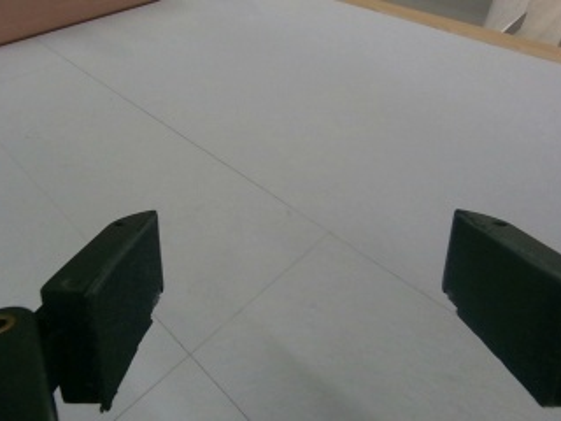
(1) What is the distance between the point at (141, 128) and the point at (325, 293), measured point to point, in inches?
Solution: 7.0 inches
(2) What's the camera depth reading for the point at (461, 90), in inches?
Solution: 12.3 inches
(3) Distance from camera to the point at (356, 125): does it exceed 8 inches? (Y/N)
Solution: Y
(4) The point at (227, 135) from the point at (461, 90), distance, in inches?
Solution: 7.7 inches
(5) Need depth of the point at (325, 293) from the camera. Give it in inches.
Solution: 7.0 inches
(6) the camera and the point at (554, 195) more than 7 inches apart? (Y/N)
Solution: Y
